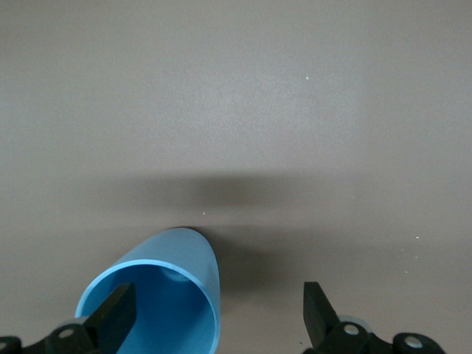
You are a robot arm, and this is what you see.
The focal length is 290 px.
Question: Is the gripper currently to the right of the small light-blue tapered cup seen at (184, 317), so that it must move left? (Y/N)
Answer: Y

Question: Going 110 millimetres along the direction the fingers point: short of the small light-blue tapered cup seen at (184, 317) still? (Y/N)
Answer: N

